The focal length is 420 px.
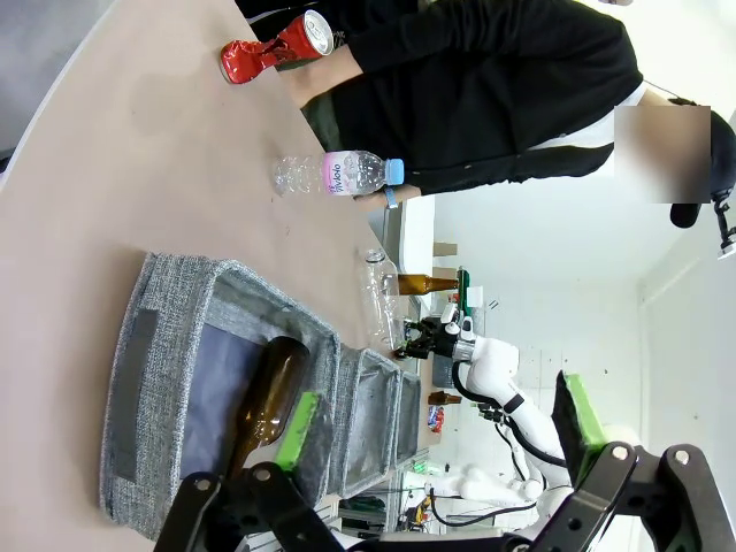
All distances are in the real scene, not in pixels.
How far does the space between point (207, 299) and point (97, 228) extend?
0.361ft

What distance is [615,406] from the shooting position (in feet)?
9.831

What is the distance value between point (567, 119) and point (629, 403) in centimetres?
322.0

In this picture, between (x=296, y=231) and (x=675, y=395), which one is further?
(x=675, y=395)

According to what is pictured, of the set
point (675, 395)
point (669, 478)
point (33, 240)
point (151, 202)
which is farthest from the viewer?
point (675, 395)

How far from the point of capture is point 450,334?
42.57 inches

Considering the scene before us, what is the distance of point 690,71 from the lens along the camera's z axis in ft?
5.238

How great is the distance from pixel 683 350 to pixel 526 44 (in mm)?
2905

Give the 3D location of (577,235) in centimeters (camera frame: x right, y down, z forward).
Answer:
(159.5, -36.4, 291.1)

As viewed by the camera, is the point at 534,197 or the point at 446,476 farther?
the point at 534,197

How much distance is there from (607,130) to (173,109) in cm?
75.3

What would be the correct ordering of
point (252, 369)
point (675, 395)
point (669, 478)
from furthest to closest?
point (675, 395) → point (252, 369) → point (669, 478)

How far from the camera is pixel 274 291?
35.7 centimetres

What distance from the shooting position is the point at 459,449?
3226 millimetres

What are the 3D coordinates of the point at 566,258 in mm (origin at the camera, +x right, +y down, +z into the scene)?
(1629, -204, 3191)

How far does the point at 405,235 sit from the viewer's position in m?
1.333

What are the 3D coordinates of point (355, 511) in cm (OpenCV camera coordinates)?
(-8.2, 138.6, 227.6)

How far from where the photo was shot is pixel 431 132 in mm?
760

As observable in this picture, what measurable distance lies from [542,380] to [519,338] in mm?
413

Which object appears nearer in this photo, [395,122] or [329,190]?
[329,190]

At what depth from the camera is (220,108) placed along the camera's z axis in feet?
1.338

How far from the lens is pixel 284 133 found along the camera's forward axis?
0.551 metres

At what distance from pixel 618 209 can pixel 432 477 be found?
85.11 inches
